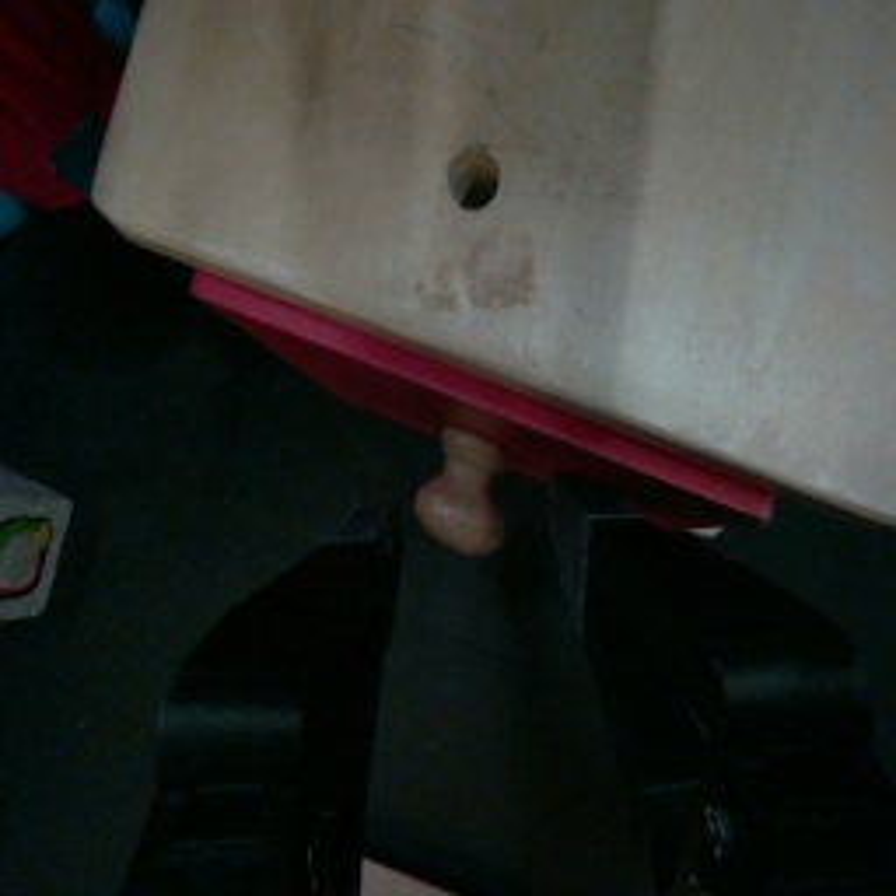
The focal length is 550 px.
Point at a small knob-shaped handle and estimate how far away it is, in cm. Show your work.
Location: (463, 512)
Edge pixels: (418, 491), (491, 491)
Size in pixels = 491 - 418 = 73 px
Real size ~ 1.9 cm
Distance = focal length * real size / size in pixels = 550 * 1.9 / 73 = 14.3 cm
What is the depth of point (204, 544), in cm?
22.3
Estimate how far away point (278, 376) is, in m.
0.23
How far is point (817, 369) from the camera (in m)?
0.08
